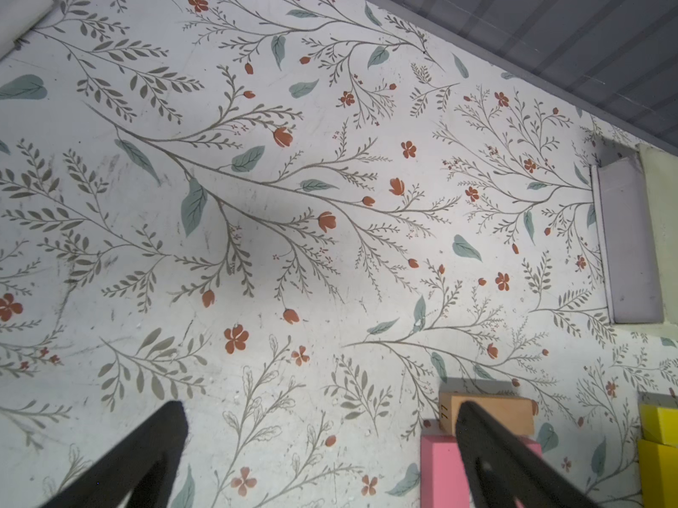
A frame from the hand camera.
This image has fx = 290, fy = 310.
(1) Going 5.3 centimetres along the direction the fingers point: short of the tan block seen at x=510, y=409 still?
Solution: Yes.
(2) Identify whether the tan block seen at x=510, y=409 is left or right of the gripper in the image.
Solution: Right.
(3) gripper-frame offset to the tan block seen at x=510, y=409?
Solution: 14.5 centimetres to the right, 11.0 centimetres down, 8.1 centimetres forward.
